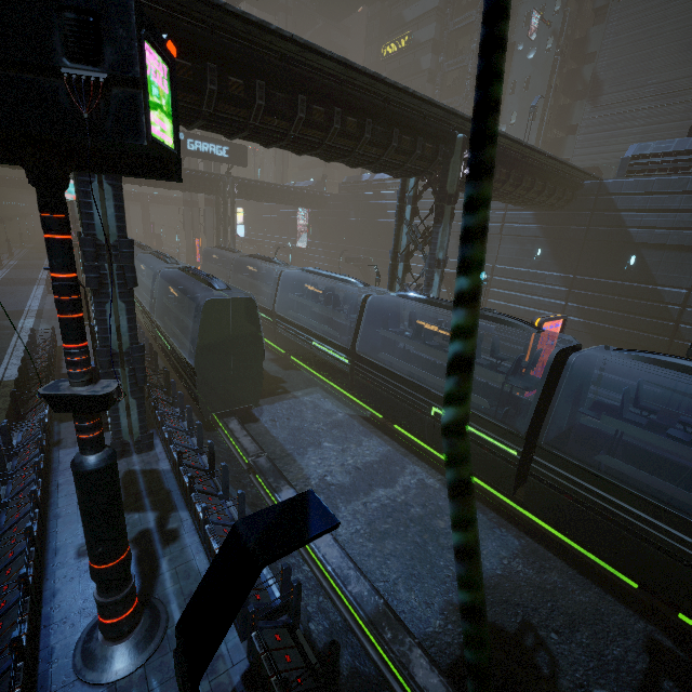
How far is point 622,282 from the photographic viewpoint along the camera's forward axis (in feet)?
71.6

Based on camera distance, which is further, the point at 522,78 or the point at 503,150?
the point at 522,78

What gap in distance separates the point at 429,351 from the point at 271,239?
2068 inches

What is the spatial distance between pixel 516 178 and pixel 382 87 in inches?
409

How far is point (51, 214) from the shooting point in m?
4.01

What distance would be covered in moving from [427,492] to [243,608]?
771 cm

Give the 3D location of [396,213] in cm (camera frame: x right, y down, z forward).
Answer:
(264, -696, 1819)

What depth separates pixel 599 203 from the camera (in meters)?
22.2

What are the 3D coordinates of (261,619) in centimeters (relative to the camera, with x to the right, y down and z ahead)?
(-161, 517, 655)

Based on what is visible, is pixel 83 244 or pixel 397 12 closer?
pixel 83 244

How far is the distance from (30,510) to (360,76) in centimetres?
1447

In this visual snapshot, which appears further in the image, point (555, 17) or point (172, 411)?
point (555, 17)

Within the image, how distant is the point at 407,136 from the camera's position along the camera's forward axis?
13.4 m

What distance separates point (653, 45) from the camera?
27.3m

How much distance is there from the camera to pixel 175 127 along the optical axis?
169 inches

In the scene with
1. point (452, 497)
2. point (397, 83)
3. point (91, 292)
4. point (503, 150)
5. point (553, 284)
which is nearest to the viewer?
point (452, 497)

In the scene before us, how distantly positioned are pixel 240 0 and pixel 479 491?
167 feet

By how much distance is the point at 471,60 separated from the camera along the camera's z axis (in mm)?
38844

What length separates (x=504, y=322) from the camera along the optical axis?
1123cm

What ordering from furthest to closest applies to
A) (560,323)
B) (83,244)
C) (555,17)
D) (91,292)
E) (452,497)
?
(555,17)
(560,323)
(91,292)
(83,244)
(452,497)

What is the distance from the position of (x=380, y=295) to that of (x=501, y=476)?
8.63m

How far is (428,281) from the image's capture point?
17.2 m

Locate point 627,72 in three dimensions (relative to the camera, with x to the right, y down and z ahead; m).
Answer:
(23.39, -22.67, 28.73)
